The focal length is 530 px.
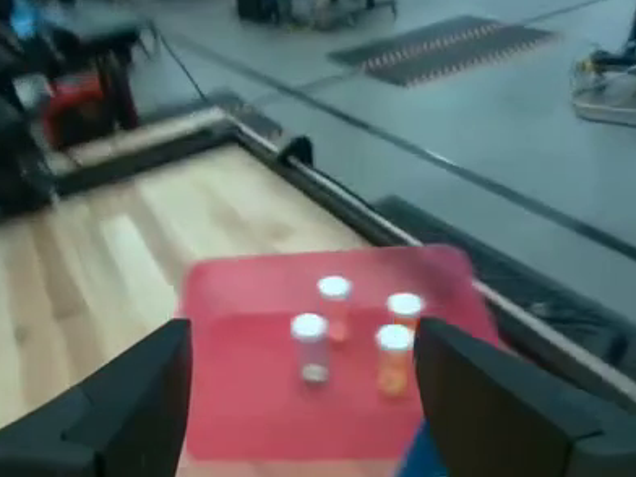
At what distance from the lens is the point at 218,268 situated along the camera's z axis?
522 millimetres

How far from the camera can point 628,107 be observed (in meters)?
3.315

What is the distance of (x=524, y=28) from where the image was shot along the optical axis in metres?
4.722

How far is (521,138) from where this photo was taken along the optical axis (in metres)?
3.118

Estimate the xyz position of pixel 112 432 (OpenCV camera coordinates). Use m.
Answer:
(-0.026, 0.024, 0.062)

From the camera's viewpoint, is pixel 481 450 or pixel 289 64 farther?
pixel 289 64

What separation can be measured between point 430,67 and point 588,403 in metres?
4.289

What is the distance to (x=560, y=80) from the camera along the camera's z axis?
379.8 cm

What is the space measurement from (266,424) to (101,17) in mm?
1171

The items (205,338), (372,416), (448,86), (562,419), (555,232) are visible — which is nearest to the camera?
(562,419)

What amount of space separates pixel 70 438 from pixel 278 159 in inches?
30.48

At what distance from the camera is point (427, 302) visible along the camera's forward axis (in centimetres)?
53.1

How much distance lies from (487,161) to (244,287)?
258.9 centimetres

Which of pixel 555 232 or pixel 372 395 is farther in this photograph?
pixel 555 232

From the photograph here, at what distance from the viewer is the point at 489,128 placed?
322.9 cm

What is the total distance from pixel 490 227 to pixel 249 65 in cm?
264.8

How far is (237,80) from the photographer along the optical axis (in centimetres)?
390.5

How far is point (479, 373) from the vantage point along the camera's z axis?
0.079 m

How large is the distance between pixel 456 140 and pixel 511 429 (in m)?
3.175

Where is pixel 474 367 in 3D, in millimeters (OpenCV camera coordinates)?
(22, 19, 81)

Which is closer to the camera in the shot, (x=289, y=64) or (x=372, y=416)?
(x=372, y=416)

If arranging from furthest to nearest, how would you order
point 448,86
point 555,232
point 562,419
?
point 448,86 → point 555,232 → point 562,419

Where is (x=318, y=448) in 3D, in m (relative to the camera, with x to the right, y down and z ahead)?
(-0.001, 0.162, 0.407)
